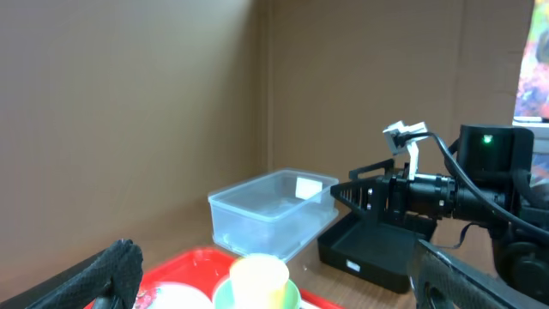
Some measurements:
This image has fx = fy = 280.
Q1. Can you tell me which is farther away, the yellow cup located at (258, 276) or the black tray located at (369, 252)?
[A] the yellow cup
[B] the black tray
A1. [B]

Q2. How far does the camera sit from the surface at (190, 255)?
[A] 0.891 m
[B] 0.536 m
A2. [B]

Q3. Tell me the distance from the viewpoint to the surface at (377, 244).
[A] 0.613 m
[B] 0.316 m
[C] 0.163 m
A3. [A]

Q4. Checking: how far is the surface at (478, 113) from my camera right now?
[A] 1.151 m
[B] 0.730 m
[C] 2.862 m
[D] 1.815 m
A4. [B]

Q5. Is the surface at (105, 197) more than 0.3 m from where the picture was taken?
[A] No
[B] Yes
A5. [B]

Q6. which of the surface at (34, 180) and the surface at (121, 130) does the camera see from farther away
[A] the surface at (121, 130)
[B] the surface at (34, 180)
A6. [A]

Q7. Taking depth into account, what's the distance between the yellow cup located at (258, 276) and the surface at (34, 180)?
[A] 0.848 m
[B] 2.717 m
[C] 0.474 m
[D] 1.518 m
A7. [C]

Q8. What's the straight distance from the black tray located at (369, 252) over to the surface at (190, 255)?
[A] 0.205 m
[B] 0.363 m
[C] 0.641 m
[D] 1.135 m
A8. [B]

